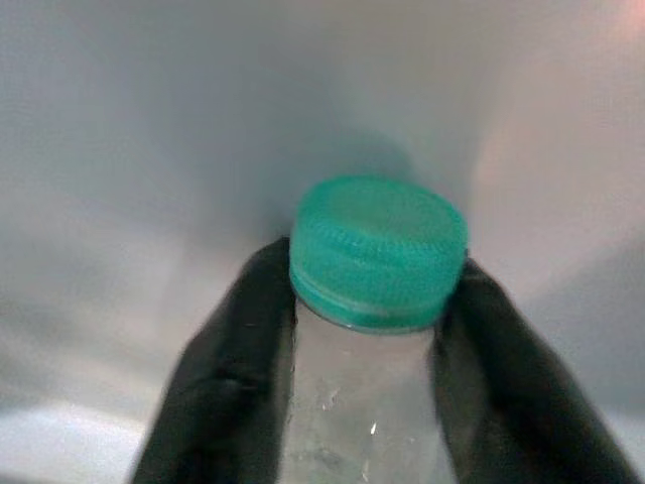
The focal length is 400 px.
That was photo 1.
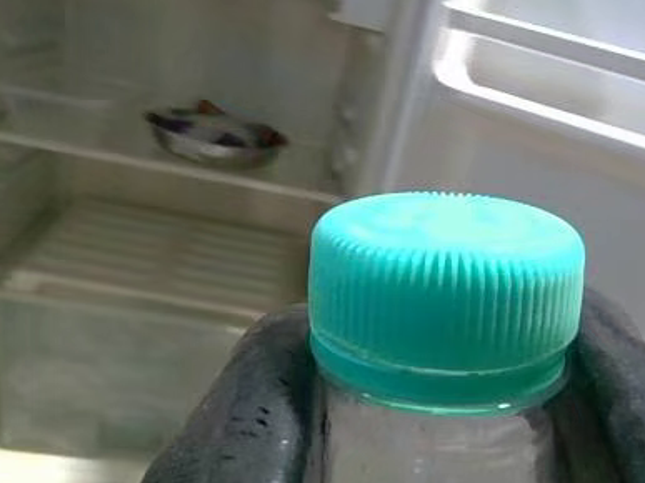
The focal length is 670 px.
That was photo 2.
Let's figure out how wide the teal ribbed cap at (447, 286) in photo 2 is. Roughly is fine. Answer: 3 cm
